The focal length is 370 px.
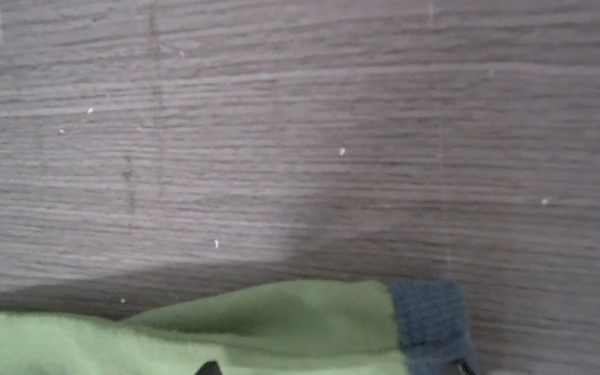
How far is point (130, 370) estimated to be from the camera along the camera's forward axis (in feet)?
0.44

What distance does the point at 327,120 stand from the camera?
0.342ft

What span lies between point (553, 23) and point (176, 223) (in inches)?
4.76

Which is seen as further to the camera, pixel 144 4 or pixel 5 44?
pixel 5 44

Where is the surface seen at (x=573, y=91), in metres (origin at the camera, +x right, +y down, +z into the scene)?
(0.067, -0.022, 0.082)

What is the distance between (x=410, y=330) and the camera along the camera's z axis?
4.05 inches

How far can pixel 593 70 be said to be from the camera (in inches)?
3.14

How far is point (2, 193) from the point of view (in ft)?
0.50

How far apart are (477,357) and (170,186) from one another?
0.345ft

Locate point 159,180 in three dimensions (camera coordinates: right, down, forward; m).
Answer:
(-0.045, -0.003, 0.127)

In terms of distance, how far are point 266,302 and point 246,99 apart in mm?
58

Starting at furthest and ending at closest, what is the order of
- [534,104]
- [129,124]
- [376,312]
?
[129,124]
[376,312]
[534,104]

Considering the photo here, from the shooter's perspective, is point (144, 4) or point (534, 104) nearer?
point (534, 104)

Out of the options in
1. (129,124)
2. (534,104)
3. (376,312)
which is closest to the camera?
(534,104)

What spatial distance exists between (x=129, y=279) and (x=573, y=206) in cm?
14.0

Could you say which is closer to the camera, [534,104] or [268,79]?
[534,104]

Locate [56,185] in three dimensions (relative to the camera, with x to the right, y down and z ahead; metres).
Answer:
(-0.085, -0.001, 0.142)

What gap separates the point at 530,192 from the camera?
8.9 cm

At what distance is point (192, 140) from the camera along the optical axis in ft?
0.39

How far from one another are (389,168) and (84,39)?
10.7 centimetres

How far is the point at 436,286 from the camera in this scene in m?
0.10

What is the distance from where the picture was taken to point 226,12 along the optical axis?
0.11 metres
